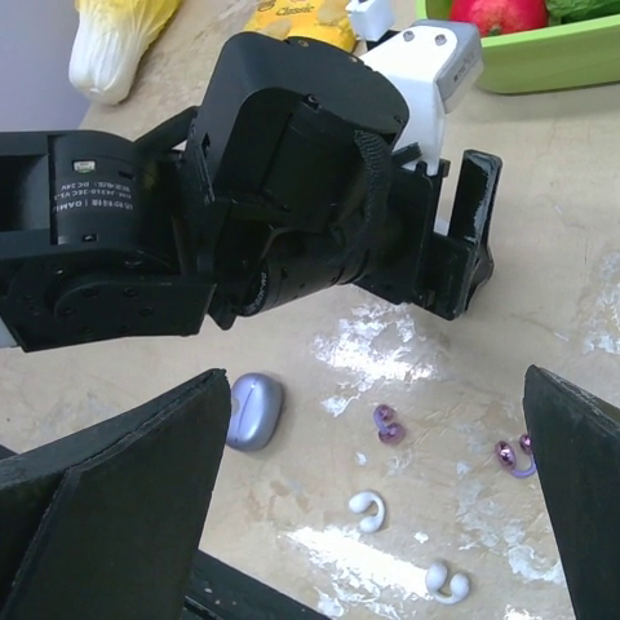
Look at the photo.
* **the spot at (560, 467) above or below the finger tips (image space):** below
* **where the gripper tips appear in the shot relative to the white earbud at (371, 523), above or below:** above
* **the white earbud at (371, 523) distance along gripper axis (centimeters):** 3
